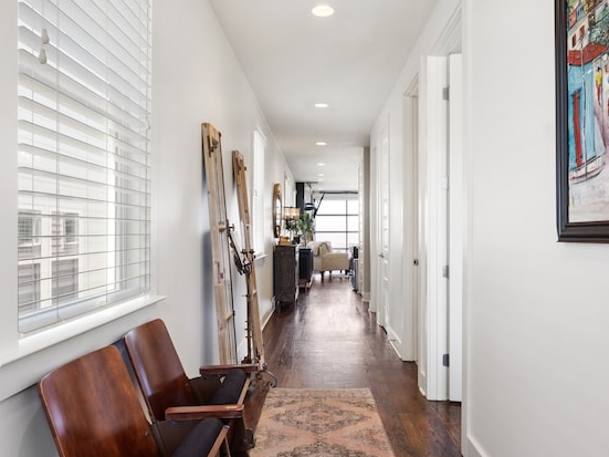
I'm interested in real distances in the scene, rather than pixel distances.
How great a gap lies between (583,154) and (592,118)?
0.10 metres

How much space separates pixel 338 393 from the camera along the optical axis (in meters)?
3.27

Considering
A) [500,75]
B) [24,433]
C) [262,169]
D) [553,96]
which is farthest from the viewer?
[262,169]

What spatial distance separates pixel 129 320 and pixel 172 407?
36cm

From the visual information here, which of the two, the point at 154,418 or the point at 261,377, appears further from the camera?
the point at 261,377

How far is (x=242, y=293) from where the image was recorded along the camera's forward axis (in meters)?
4.20

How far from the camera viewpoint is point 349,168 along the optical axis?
10360mm

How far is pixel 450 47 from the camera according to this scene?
2.84 meters

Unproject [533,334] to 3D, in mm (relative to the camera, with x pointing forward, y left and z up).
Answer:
(1569, -787, -365)

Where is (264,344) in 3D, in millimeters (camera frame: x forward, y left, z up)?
(4717, 399, -1171)

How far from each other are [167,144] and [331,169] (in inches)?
338

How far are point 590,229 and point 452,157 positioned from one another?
1.88 meters

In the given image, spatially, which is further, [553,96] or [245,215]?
[245,215]

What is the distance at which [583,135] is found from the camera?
4.05 ft

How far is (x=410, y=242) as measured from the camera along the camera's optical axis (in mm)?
4046

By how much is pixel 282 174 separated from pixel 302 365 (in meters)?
5.09

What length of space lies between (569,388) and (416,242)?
2.71 m

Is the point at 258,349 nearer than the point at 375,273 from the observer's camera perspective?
Yes

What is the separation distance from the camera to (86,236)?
4.82ft

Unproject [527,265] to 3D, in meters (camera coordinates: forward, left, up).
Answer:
(1.62, -0.79, -0.13)

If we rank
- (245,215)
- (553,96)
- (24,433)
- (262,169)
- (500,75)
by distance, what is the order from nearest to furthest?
1. (24,433)
2. (553,96)
3. (500,75)
4. (245,215)
5. (262,169)

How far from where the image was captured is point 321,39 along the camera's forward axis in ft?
11.3

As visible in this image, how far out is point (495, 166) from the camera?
1913 millimetres
